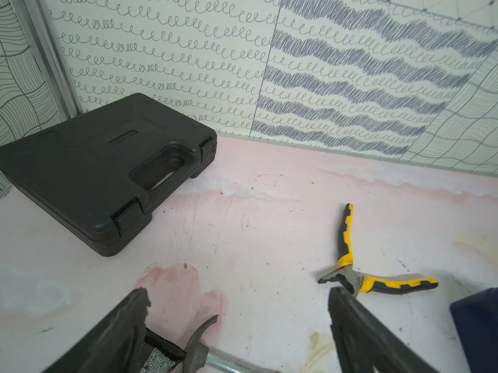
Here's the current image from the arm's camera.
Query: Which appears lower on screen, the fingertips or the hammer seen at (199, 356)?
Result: the hammer seen at (199, 356)
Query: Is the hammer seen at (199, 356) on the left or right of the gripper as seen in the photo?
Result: left
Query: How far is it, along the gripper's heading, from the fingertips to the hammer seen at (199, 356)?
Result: 42 millimeters
